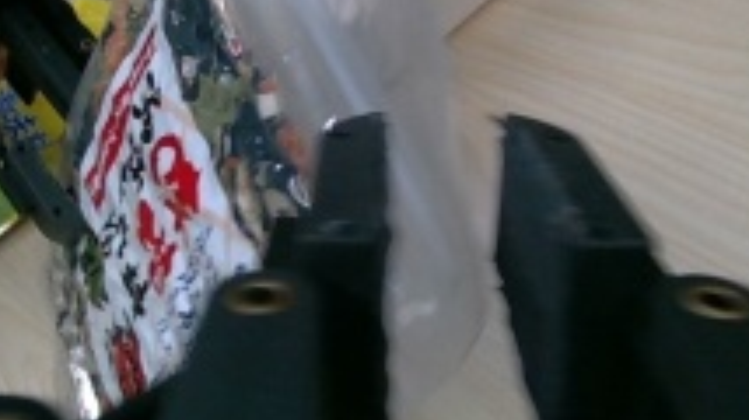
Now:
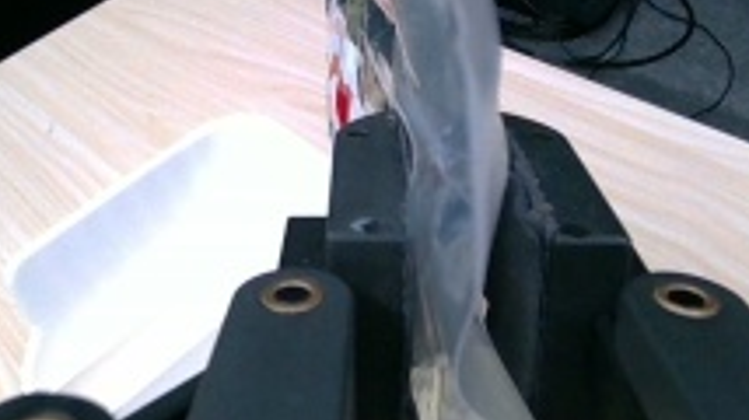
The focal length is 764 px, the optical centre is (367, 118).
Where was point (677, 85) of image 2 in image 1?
out of view
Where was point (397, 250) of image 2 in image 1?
on the gripper
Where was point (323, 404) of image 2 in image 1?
on the gripper
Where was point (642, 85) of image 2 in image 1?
out of view
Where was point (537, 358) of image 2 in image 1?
on the gripper
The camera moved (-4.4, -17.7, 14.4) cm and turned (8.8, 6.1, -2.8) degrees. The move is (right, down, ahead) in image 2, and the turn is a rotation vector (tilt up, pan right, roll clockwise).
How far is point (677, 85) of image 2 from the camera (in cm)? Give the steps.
Match in image 1: out of view, so can't triangulate
Depth by eye ~ 143.2 cm
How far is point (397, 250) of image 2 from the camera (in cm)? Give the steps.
Match in image 1: it moves with the camera, so can't triangulate
Depth by eye ~ 7.5 cm
